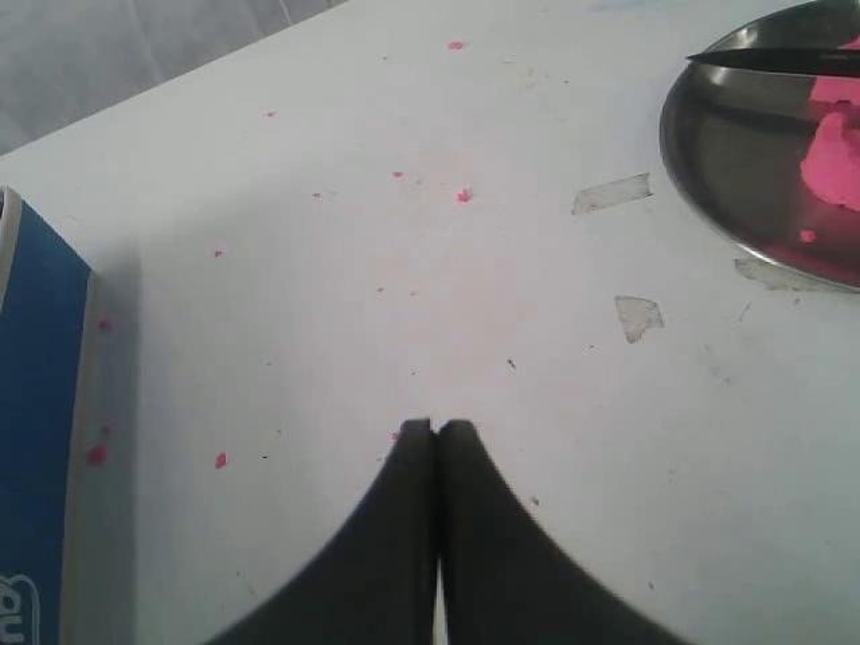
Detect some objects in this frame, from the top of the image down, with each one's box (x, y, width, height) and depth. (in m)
1. dark metal plate: [661, 0, 199, 288], 0.416 m
2. pink dough: [810, 38, 50, 70], 0.376 m
3. pink dough: [801, 112, 59, 99], 0.364 m
4. blue box: [0, 188, 95, 457], 0.401 m
5. pink dough: [86, 442, 23, 24], 0.378 m

